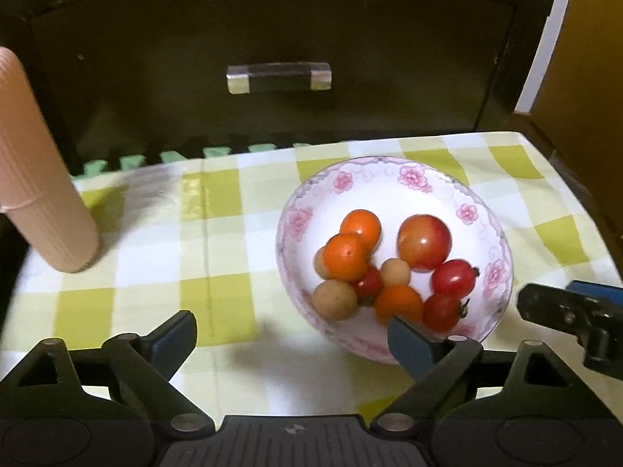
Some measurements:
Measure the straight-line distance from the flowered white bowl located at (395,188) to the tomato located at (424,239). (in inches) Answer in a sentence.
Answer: The estimated distance from the tomato located at (424,239) to the flowered white bowl located at (395,188) is 3.0 inches.
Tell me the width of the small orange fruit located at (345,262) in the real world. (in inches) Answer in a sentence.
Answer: The estimated width of the small orange fruit located at (345,262) is 1.0 inches.
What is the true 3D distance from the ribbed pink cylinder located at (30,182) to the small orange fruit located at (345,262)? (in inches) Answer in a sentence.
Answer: The segment joining the ribbed pink cylinder located at (30,182) and the small orange fruit located at (345,262) has a length of 8.3 inches.
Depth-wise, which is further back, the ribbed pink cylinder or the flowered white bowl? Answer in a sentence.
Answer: Between the ribbed pink cylinder and the flowered white bowl, the greater distance from the camera belongs to the flowered white bowl.
